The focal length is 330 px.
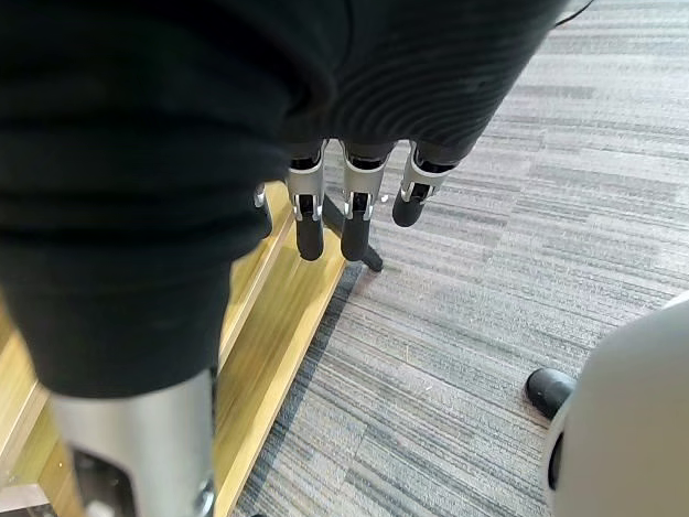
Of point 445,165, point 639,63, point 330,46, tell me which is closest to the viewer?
point 330,46

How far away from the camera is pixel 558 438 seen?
156mm

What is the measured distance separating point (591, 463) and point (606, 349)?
0.04 meters

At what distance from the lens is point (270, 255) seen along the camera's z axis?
427 millimetres

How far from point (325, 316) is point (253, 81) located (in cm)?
63.9

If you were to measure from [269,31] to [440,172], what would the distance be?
86mm

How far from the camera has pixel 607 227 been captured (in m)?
0.53

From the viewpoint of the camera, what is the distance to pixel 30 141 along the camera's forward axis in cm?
3.5

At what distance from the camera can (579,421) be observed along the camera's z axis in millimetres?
135

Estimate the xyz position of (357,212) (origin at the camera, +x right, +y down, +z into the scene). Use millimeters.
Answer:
(6, -21, 149)

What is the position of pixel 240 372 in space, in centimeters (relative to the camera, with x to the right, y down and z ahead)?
(-18.2, 20.0, 57.7)

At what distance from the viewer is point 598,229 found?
0.53m

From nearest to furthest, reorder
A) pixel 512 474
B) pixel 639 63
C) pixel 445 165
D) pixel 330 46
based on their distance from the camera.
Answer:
1. pixel 330 46
2. pixel 445 165
3. pixel 512 474
4. pixel 639 63

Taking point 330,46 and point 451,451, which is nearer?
point 330,46

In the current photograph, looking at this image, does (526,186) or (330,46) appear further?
(526,186)

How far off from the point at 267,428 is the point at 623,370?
20.82 inches

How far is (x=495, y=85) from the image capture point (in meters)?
0.06

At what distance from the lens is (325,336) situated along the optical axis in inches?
25.77

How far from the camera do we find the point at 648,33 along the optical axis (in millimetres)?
601

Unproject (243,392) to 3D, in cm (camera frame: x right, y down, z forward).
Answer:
(-17.4, 23.1, 56.1)

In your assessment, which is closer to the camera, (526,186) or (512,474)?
(512,474)

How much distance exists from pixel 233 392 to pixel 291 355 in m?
0.13

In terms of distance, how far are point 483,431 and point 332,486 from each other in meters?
0.27
